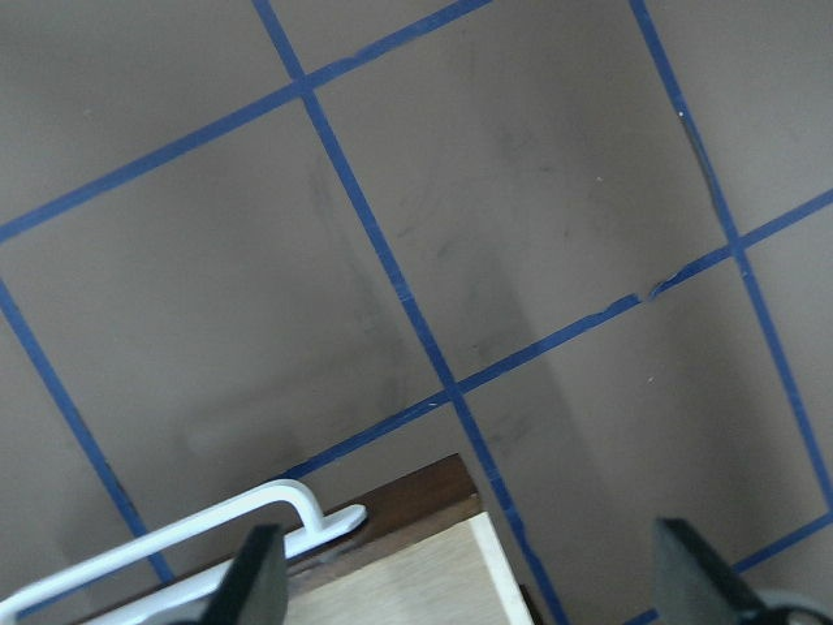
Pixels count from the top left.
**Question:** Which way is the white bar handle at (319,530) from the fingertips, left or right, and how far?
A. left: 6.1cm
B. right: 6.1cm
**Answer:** A

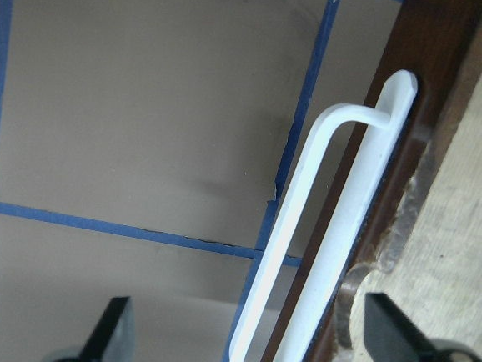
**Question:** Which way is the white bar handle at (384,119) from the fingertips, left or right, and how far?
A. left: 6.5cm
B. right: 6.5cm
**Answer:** B

